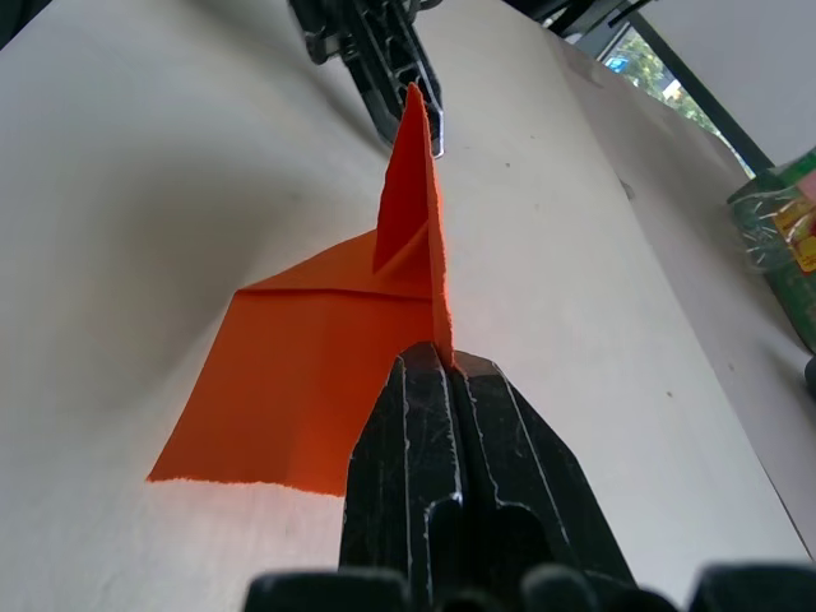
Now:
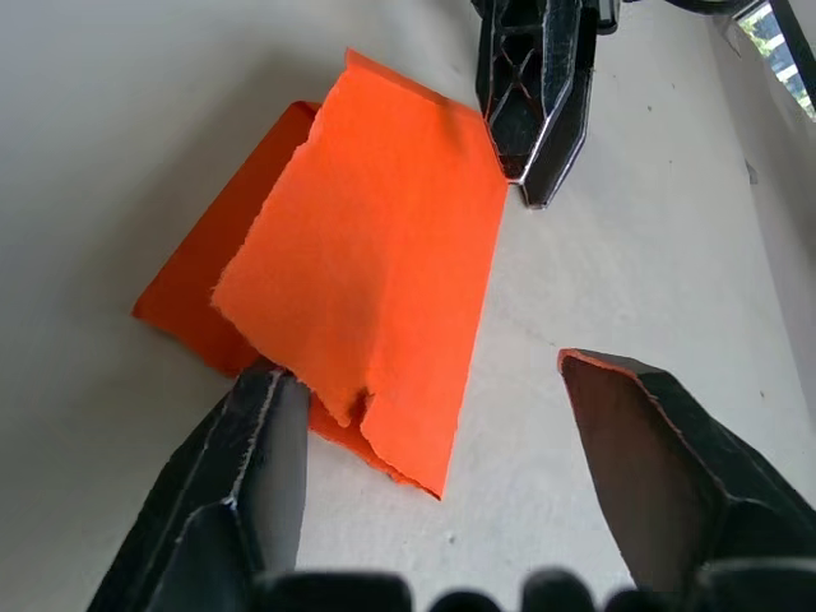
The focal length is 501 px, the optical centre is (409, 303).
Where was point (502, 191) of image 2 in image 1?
hidden
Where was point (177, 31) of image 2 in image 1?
[25, 251]
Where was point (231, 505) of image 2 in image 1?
on the gripper
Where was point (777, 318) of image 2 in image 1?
[676, 316]
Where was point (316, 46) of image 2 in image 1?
[156, 222]
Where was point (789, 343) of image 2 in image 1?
[693, 336]
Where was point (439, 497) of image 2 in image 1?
hidden
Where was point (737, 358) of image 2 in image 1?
[635, 367]
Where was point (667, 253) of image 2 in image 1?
[543, 291]
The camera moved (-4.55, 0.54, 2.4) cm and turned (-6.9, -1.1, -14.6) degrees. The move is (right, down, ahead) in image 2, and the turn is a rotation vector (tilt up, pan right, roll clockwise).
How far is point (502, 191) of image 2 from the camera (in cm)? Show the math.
Match in image 1: hidden, so can't triangulate
Estimated depth ≈ 17.1 cm
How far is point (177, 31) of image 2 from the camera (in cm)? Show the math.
Match in image 1: (25, 251)
Lens distortion: too large to triangulate
Estimated depth ≈ 12.0 cm
